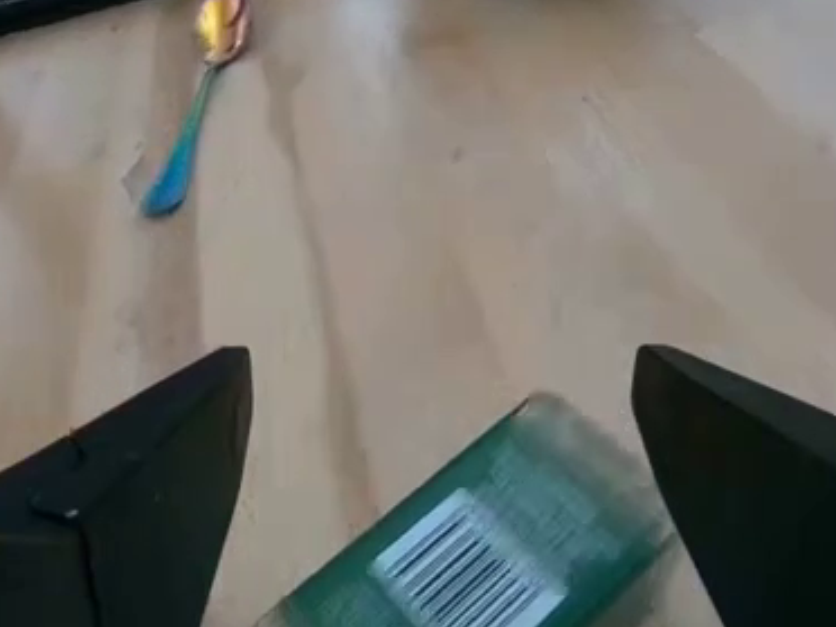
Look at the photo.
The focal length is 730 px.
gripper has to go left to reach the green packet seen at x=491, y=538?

no

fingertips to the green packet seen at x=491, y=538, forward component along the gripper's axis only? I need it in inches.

0.6

